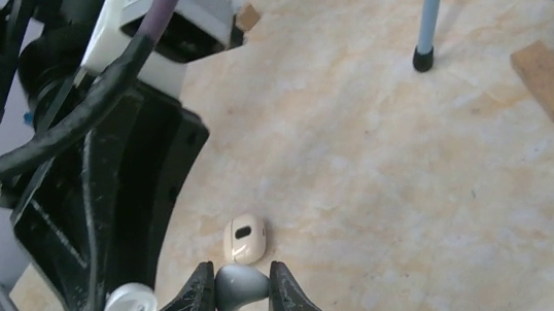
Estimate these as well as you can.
need to line the fingers up with the wooden block at [553, 84], which way, left or right? Reply in plain English. The wooden block at [553, 84]? right.
What forward advance puts the fingertips level with the wooden block at [553, 84]? Reply in plain English. I'd say 218 millimeters.
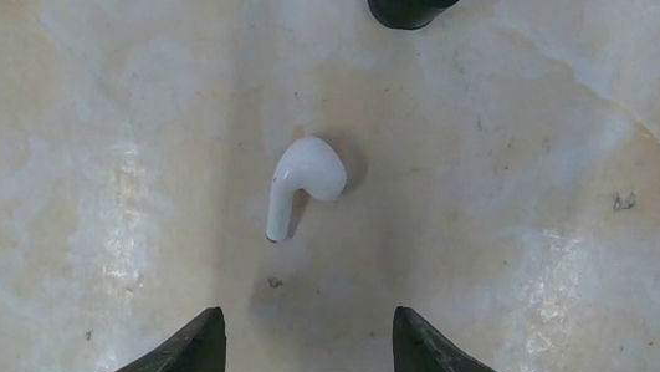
What forward advance puts the fingertips level with the white earbud? Reply in plain English. I'd say 31 millimeters.
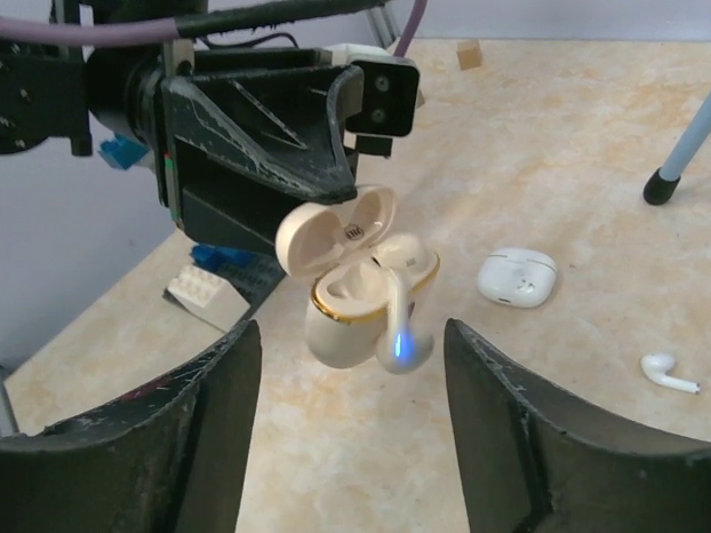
What forward advance puts the fingertips level with the tiny white earbud at [657, 364]? Reply in plain English. I'd say 59 millimeters.
